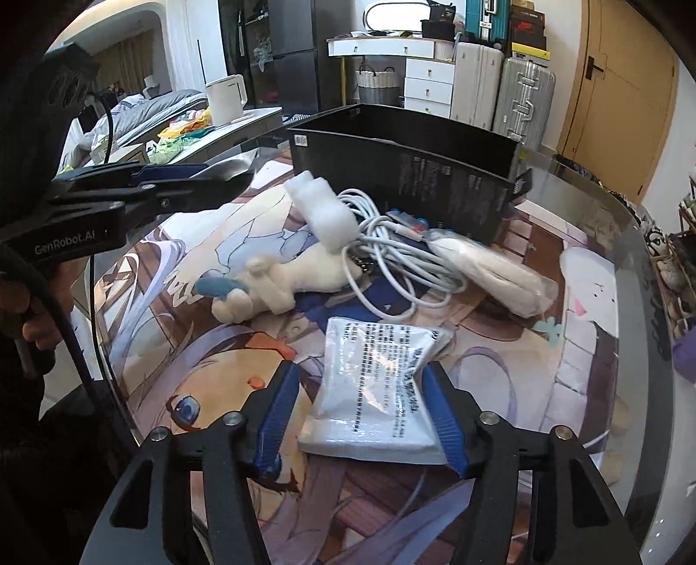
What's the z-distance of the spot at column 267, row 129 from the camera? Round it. Around 89 cm
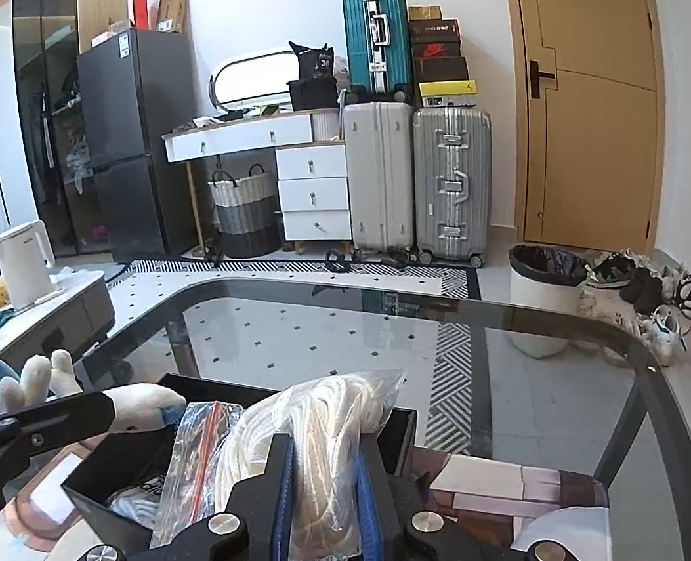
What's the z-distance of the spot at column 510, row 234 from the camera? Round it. Around 220 cm
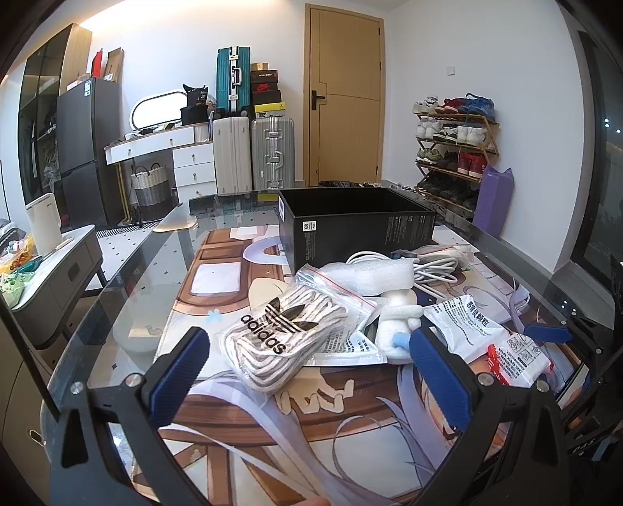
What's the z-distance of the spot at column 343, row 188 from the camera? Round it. Around 33 cm
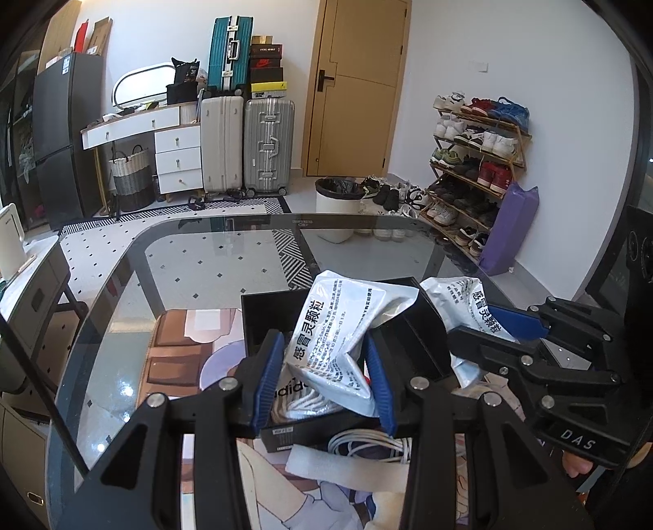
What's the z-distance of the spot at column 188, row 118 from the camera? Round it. Around 128 cm
